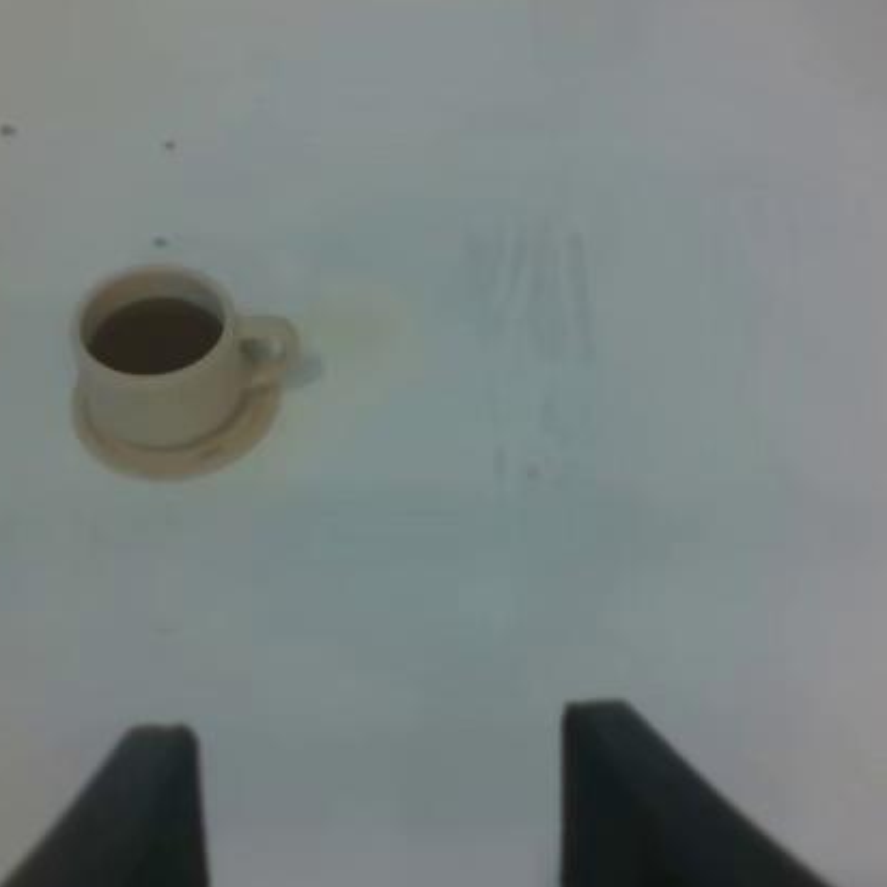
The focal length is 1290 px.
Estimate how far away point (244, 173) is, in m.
0.559
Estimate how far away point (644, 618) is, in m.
0.416
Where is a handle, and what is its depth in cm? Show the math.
Position in the image: (257, 330)
Edges: (270, 317), (270, 384)
Size in pixels = 384 - 317 = 67 px
Physical size ≈ 2.5 cm
Depth = focal length × physical size / size in pixels = 1290 × 2.5 / 67 = 48.1 cm
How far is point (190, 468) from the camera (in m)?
0.460
